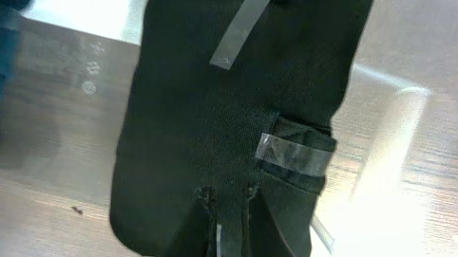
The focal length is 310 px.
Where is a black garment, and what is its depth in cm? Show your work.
Position in the image: (204, 107)
Opposite edges: (131, 93), (330, 133)
Span in the image = sqrt((330 - 131)^2 + (133 - 93)^2) = 203 px
Physical span ≈ 11.1 cm
Depth = focal length * physical span / span in the image = 310 * 11.1 / 203 = 17.0 cm
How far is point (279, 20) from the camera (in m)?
0.162
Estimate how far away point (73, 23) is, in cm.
22.9
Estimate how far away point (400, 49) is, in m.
0.222
